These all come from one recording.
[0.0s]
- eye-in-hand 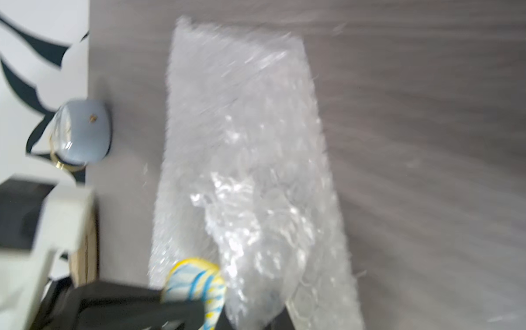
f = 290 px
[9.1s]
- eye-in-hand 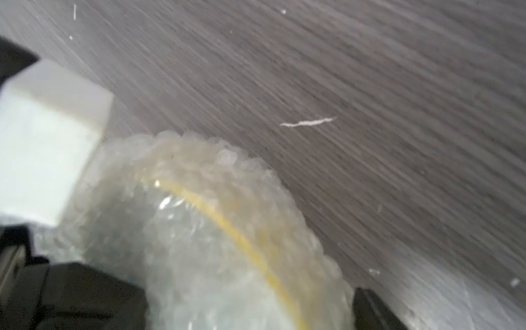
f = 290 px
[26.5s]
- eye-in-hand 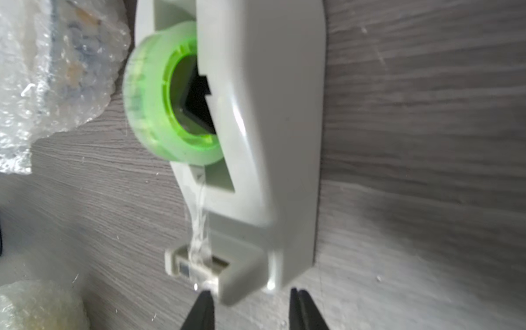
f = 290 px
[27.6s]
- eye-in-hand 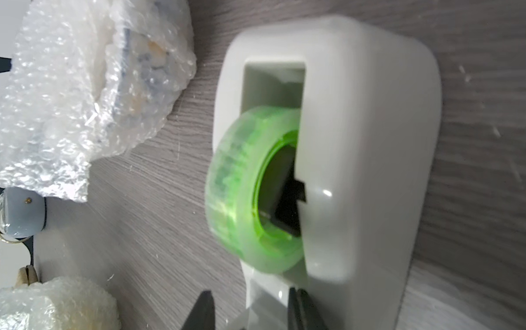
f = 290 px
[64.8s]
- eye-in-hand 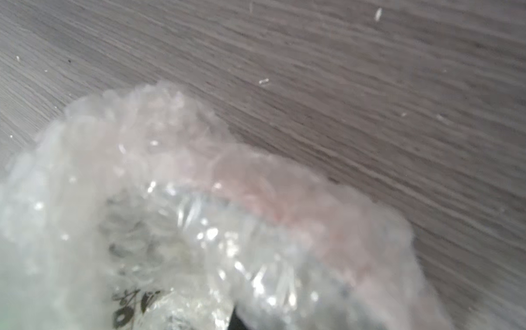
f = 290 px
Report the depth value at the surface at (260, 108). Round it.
11 centimeters
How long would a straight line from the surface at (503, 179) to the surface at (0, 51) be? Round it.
29 centimeters
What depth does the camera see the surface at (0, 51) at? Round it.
20 centimeters
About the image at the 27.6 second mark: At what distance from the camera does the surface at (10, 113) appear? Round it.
15 centimeters
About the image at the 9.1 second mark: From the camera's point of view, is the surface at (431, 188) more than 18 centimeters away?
no
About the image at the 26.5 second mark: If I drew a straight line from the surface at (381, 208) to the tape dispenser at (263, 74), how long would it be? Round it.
6 centimeters
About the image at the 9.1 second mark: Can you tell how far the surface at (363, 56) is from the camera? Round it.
10 centimeters
